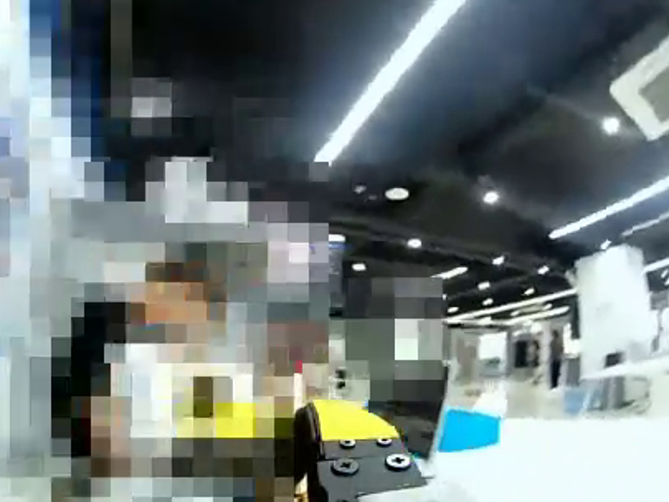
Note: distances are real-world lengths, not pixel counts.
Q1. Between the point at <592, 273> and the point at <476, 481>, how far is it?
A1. roughly 627.9 cm

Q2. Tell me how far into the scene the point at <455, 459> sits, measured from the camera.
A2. roughly 73.8 cm

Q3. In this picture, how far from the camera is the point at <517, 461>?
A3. roughly 64.8 cm

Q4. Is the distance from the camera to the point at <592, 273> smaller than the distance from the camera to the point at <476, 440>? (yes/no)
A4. no

